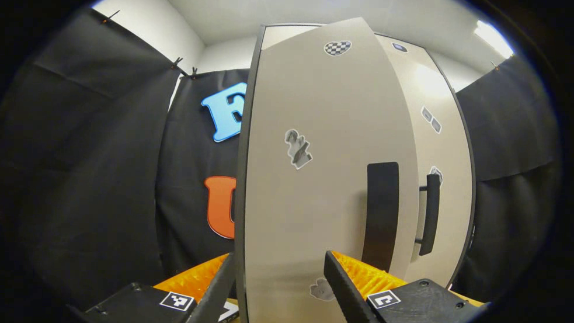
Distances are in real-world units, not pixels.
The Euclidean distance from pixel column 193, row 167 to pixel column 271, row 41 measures 63.5 centimeters.
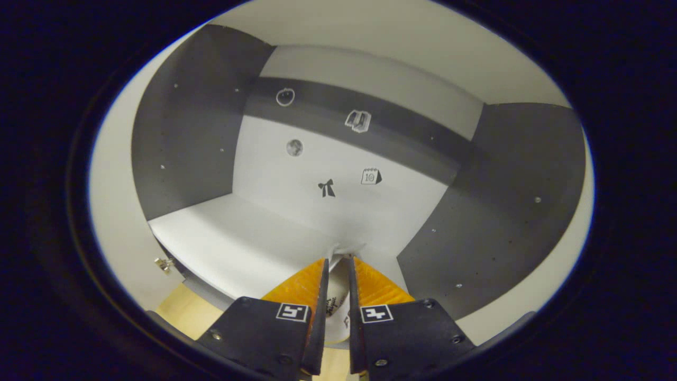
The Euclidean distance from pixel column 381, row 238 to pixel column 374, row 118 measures 30.3 centimeters.
